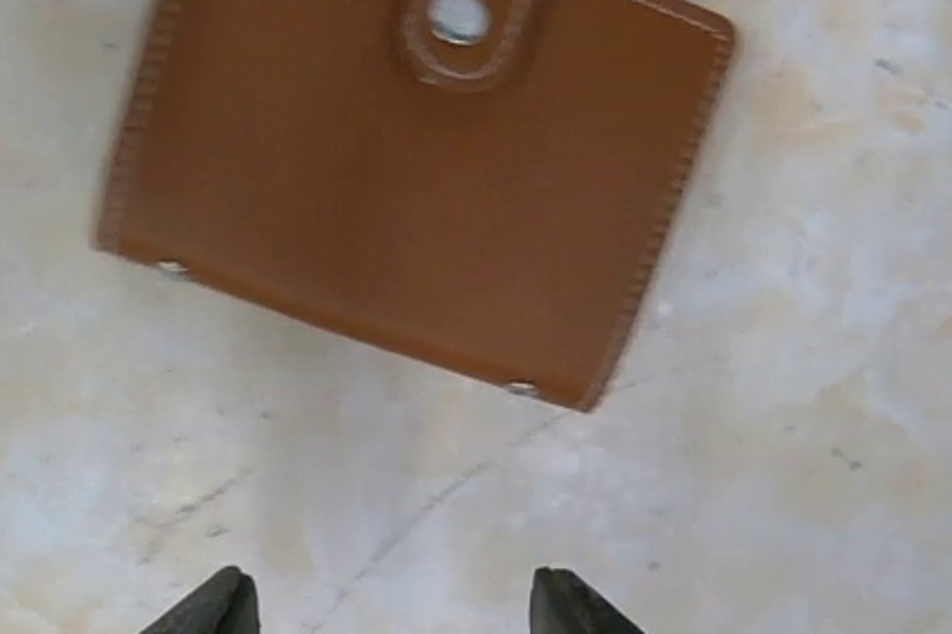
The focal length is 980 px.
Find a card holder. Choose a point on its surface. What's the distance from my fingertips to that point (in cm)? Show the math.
Where the fingertips would meet: at (396, 583), depth ~ 14.9 cm
Card holder: at (413, 150), depth ~ 18.6 cm
Forward = object depth - fingertip depth = 18.6 - 14.9 = 3.7 cm
Right of the fingertips ~ 0.2 cm
Down from the fingertips ~ -7.7 cm
Straight-line distance = sqrt(forward**2 + right**2 + down**2) = sqrt(3.7**2 + 0.2**2 + (-7.7)**2) = 8.5 cm
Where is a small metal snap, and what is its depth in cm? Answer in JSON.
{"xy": [456, 14], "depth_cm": 17.9}
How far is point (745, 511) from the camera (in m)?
0.22
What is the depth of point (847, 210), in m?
0.21
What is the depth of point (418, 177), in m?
0.19
